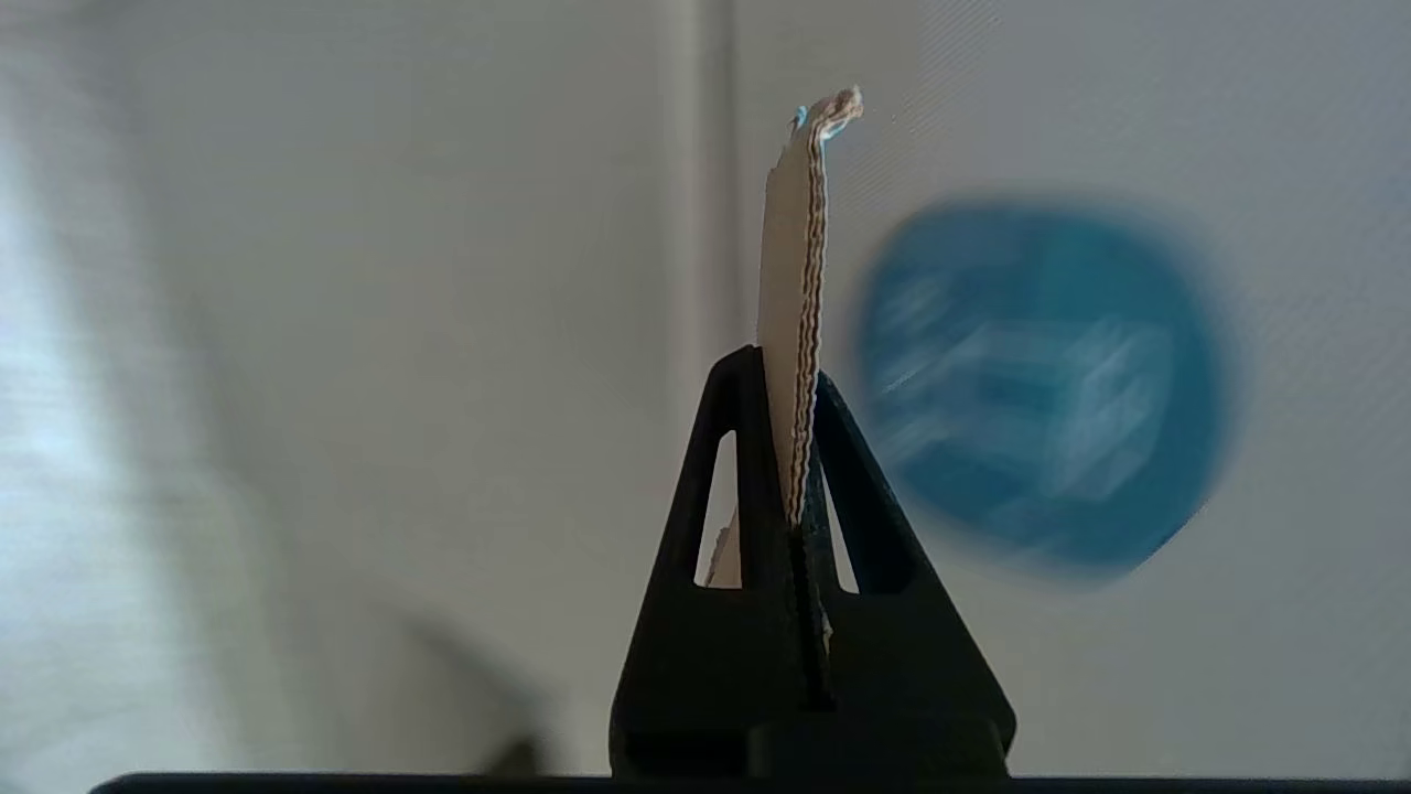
Ignore everything else; how wide is the blue oval icon in inches?

3.6 inches

